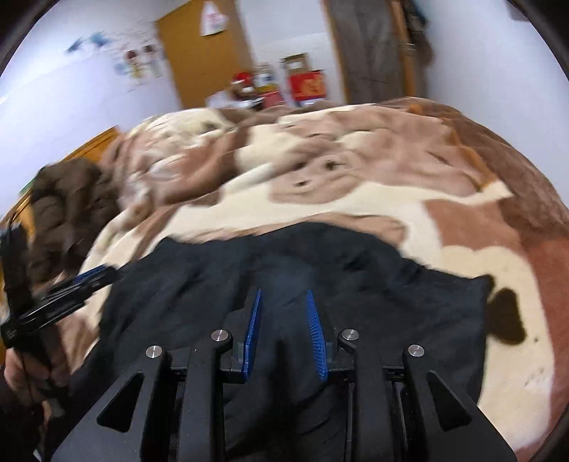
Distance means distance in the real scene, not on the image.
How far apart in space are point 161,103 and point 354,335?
2487mm

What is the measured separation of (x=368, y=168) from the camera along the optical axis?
41.8 centimetres

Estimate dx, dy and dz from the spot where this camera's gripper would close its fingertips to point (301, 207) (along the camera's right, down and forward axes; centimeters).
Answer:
(3.2, -9.4, 27.0)

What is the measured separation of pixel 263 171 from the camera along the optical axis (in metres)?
0.507

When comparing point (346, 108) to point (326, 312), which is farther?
point (346, 108)

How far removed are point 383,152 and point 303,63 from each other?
2.205 metres

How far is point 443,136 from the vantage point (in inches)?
16.47

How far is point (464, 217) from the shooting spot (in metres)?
0.250

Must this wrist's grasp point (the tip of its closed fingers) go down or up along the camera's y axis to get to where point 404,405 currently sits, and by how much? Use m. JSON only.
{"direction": "down", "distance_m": 0.022}

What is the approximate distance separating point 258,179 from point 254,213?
4.79 inches

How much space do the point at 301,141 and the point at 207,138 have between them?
304mm

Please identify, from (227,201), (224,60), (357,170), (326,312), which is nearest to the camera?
(326,312)

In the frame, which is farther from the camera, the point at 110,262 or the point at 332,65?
the point at 332,65

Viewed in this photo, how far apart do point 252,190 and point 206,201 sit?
12.0 cm

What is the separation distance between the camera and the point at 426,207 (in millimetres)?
295

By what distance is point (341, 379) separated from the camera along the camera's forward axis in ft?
0.209

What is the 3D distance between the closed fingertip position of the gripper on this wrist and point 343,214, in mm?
237

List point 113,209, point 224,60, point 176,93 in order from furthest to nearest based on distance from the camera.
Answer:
point 176,93
point 224,60
point 113,209

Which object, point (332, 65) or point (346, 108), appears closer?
point (346, 108)

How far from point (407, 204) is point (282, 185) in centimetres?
27.2

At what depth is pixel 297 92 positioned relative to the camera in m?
2.062

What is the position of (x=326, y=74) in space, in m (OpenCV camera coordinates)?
(0.491, -1.878, 1.939)

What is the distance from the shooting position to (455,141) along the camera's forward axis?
39.0 cm

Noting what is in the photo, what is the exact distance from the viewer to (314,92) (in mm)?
2030

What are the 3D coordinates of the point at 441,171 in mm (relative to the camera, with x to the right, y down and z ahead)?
(325, -138, 346)

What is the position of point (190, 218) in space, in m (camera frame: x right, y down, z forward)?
(-0.213, -0.046, 0.471)

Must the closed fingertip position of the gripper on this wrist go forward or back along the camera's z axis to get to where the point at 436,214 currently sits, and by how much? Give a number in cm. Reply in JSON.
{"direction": "forward", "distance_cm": 14.8}
